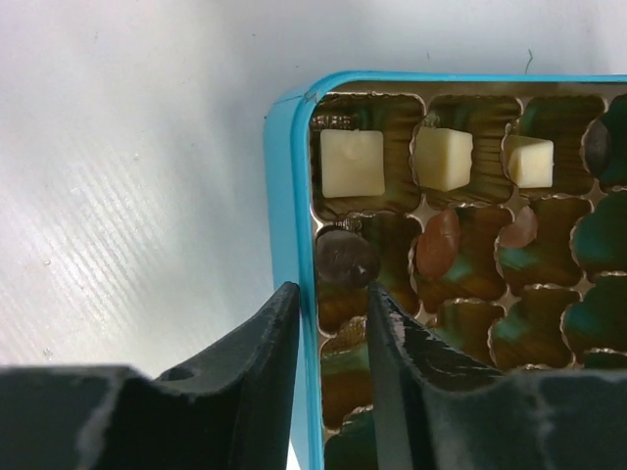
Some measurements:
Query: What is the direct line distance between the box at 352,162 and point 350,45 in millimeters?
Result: Around 57 millimetres, point to point.
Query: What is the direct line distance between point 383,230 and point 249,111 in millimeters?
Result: Around 75 millimetres, point to point.
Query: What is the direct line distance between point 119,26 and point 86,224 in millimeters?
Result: Around 76 millimetres, point to point.
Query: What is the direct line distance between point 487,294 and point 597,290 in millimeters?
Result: Around 55 millimetres, point to point.
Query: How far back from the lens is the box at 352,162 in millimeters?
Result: 165 millimetres from the camera.
